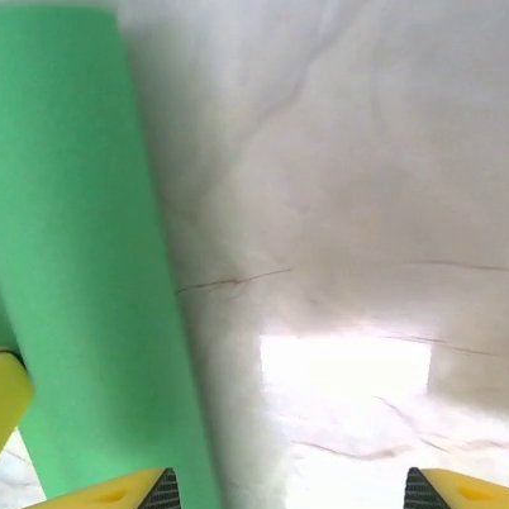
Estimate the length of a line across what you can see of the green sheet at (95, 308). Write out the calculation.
Physical size ≈ 3.4 cm
Endpoints: (14, 329), (173, 290)
Size in pixels = √((173 - 14)² + (329 - 290)²) = 164 px
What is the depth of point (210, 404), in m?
0.13
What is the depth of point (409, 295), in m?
0.10
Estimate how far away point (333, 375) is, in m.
0.11
